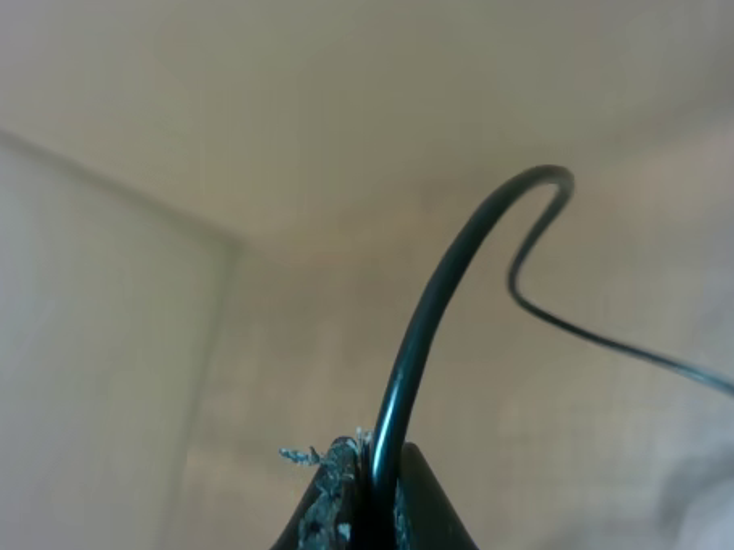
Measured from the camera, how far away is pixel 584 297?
0.46 m

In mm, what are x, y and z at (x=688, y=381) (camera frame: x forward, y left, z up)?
(372, -236, -78)

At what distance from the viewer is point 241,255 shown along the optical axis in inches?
41.52

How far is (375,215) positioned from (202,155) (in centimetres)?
24.5

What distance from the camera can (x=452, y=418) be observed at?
0.53 m

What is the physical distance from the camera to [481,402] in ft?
1.65

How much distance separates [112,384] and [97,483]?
0.515ft

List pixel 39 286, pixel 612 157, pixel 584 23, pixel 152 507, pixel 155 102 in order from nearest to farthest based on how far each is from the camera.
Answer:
pixel 584 23 < pixel 612 157 < pixel 155 102 < pixel 39 286 < pixel 152 507

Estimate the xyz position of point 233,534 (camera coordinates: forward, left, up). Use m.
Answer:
(0.753, 0.191, -0.371)

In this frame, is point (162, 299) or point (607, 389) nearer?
point (607, 389)

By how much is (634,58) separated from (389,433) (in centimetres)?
41.1

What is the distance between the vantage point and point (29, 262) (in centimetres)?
83.5

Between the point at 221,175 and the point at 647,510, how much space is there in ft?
2.09

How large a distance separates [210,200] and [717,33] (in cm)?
69.9

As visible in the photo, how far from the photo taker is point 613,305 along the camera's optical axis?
43.4 centimetres

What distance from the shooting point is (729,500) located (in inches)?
13.03

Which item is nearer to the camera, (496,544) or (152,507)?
(496,544)

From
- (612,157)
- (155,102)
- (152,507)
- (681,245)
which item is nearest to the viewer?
(681,245)

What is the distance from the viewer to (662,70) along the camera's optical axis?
1.291ft

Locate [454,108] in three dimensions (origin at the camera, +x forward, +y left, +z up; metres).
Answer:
(0.494, -0.083, 0.158)

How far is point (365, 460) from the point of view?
0.08 m

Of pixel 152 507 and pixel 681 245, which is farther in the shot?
pixel 152 507

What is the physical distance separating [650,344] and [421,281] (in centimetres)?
27.8
